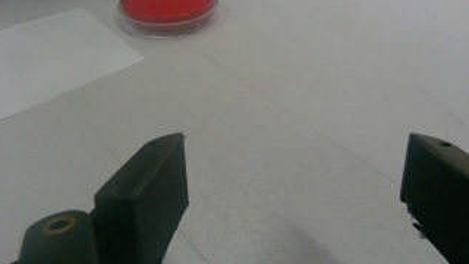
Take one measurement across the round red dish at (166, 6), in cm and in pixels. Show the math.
Physical size ≈ 7.3 cm
Opposite edges: (119, 7), (214, 7)
Size in pixels = 214 − 119 = 95 px
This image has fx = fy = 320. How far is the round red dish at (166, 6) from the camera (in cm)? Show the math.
Distance from the camera = focal length × physical size / size in pixels = 320 × 7.3 / 95 = 24.6 cm
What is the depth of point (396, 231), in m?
0.142
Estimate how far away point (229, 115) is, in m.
0.189
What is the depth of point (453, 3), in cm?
31.7
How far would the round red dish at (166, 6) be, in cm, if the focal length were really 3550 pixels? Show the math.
Distance from the camera = focal length × physical size / size in pixels = 3550 × 7.3 / 95 = 272.8 cm
